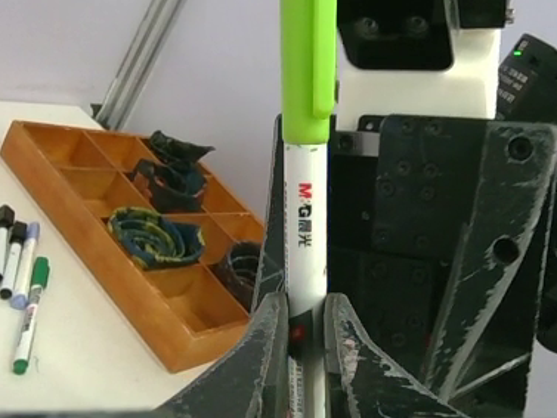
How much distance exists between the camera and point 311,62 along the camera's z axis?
4.92 inches

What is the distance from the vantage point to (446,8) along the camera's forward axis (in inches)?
7.24

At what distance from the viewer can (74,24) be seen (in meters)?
0.809

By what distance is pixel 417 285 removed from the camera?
204mm

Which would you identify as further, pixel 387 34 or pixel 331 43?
pixel 387 34

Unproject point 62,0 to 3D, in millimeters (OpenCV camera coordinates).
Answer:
(-278, -269, 771)

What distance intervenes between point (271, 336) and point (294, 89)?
0.053m

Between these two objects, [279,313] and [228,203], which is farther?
[228,203]

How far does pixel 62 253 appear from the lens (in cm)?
59.7

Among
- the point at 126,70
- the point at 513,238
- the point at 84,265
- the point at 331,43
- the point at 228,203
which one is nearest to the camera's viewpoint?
the point at 331,43

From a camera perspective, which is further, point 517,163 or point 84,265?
point 84,265

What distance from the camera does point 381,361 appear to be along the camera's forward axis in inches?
3.78

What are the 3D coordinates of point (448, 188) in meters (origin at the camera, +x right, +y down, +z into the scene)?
(0.059, -0.007, 0.196)

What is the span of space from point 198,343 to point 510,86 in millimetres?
375

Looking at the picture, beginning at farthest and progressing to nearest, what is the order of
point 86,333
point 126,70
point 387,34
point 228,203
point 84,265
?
point 126,70, point 228,203, point 84,265, point 86,333, point 387,34

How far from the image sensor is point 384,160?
20.5cm

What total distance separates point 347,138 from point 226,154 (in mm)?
670

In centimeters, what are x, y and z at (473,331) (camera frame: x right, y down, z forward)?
(5.6, 3.5, 16.0)

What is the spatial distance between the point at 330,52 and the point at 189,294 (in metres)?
0.529

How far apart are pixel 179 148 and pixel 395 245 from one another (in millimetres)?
610

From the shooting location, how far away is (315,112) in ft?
0.418

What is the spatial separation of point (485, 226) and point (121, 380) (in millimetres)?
407

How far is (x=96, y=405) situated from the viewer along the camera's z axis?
0.463 m
